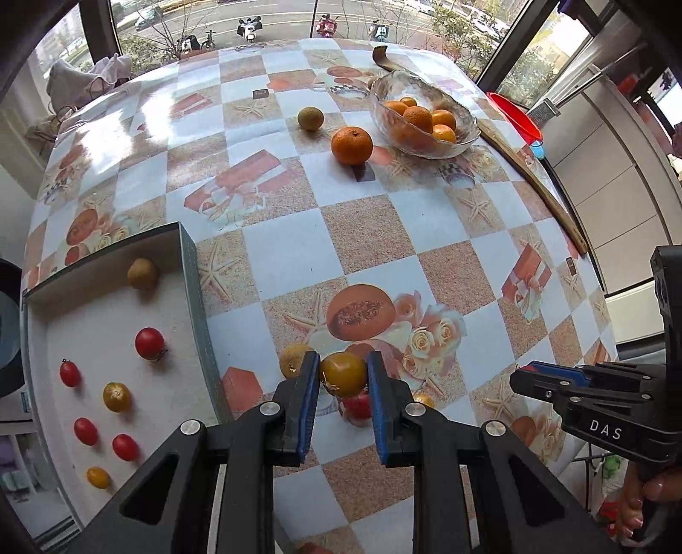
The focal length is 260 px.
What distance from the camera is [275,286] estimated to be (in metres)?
0.188

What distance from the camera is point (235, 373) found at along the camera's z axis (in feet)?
0.546

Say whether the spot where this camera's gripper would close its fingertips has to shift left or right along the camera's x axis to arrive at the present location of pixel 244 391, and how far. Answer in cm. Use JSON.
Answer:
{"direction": "left", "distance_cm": 6.9}

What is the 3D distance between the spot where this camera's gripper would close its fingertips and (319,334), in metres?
0.057

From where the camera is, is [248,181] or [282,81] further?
[282,81]

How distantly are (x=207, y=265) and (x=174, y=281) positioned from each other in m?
0.030

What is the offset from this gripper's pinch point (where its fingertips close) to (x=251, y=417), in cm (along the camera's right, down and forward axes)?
(-2.8, 0.4, -6.0)

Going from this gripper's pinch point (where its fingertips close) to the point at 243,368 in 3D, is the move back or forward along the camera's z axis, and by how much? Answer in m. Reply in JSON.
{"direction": "forward", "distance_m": 0.038}

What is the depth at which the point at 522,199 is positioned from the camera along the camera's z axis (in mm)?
272

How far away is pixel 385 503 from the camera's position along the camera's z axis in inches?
6.11

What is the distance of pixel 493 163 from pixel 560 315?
213 mm

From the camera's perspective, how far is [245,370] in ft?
0.553

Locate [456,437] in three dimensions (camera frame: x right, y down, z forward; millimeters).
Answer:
(34, 44, 66)

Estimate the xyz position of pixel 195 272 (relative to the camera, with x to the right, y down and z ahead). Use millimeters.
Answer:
(-107, -13, 168)

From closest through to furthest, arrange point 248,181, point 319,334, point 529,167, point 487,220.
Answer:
point 319,334 < point 248,181 < point 487,220 < point 529,167

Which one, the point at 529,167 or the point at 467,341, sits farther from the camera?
the point at 529,167

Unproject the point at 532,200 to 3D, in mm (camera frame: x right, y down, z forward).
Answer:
(259, -125, 277)

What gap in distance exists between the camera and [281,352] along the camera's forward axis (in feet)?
0.579

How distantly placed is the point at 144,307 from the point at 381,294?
0.187 metres

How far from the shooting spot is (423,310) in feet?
0.668

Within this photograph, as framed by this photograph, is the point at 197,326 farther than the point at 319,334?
No

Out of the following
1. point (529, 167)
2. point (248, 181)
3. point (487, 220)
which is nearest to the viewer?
point (248, 181)

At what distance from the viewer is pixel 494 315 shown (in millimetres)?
215

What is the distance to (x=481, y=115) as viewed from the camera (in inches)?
12.30

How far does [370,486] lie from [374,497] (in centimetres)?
1.2

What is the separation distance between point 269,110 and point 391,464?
12.68 inches

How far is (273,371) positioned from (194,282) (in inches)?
3.26
